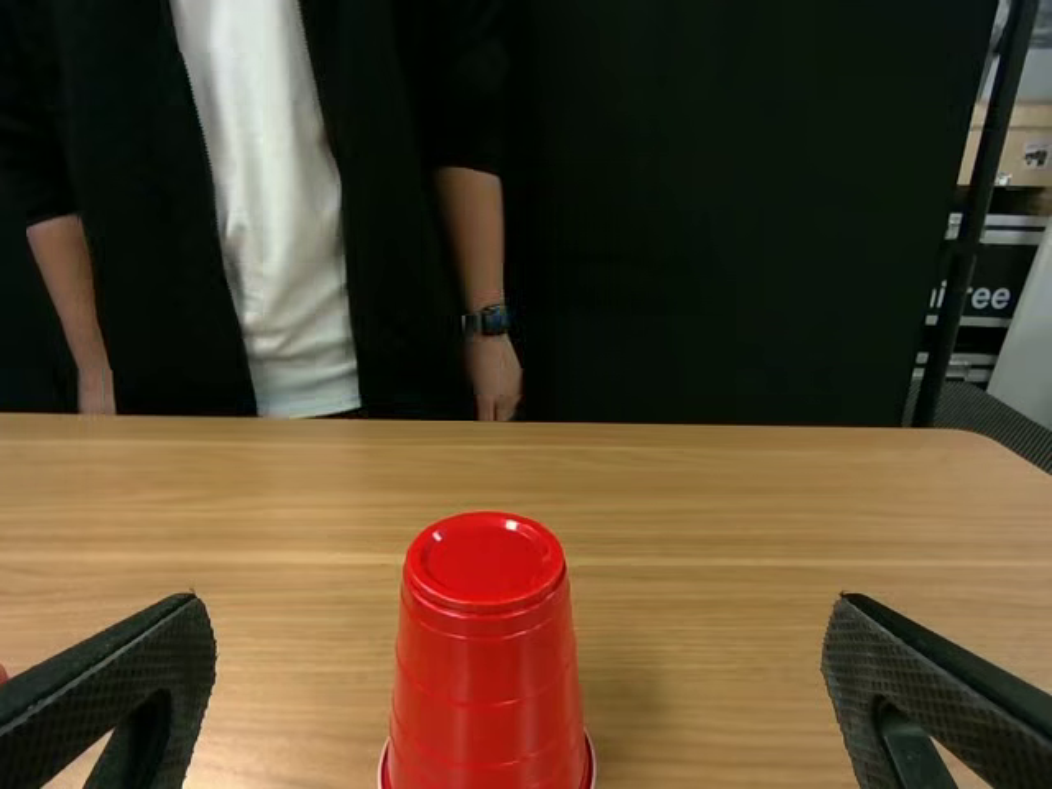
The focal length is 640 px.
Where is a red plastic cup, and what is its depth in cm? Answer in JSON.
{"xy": [487, 686], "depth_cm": 22.4}
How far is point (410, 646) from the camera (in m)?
0.233
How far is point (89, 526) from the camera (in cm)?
46.5
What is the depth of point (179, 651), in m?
0.087
